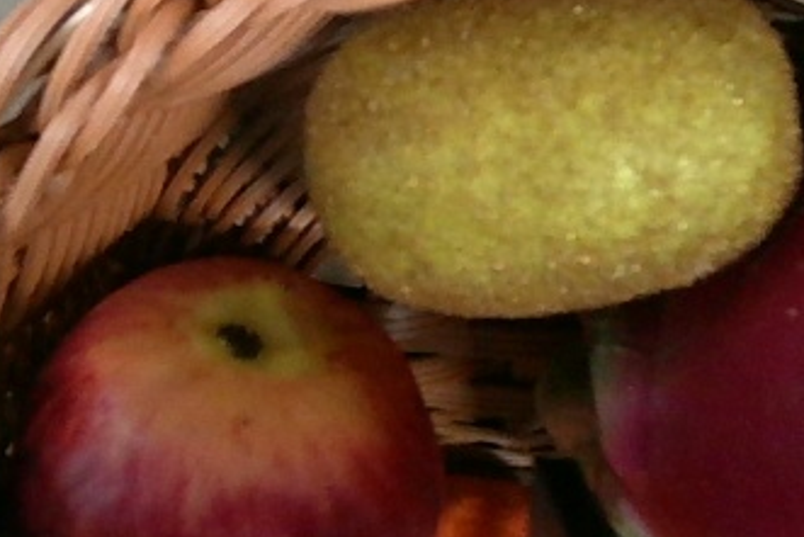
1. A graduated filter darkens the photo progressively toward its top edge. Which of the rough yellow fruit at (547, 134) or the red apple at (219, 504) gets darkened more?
the rough yellow fruit
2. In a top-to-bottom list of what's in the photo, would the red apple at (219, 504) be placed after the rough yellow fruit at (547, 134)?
yes
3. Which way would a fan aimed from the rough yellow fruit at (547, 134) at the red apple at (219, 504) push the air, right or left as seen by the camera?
left
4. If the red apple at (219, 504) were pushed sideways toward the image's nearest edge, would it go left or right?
left
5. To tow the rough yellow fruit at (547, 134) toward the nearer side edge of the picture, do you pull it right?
yes
